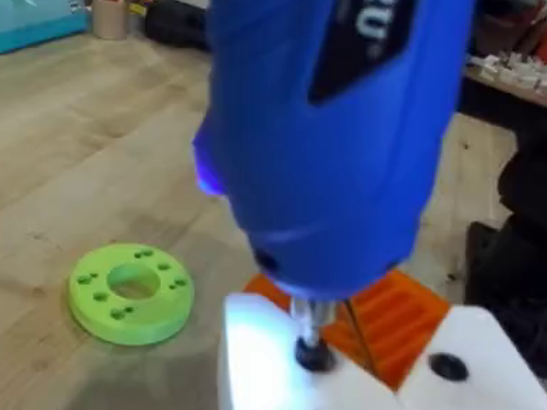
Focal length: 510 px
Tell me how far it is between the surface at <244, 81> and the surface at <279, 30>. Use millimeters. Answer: 10 mm
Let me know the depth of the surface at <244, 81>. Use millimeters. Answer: 84 mm
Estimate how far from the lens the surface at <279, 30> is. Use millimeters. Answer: 78 mm
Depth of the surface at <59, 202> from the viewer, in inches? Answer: 16.5 in
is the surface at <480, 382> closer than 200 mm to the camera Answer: yes
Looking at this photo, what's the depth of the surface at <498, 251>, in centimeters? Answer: 45.4 cm
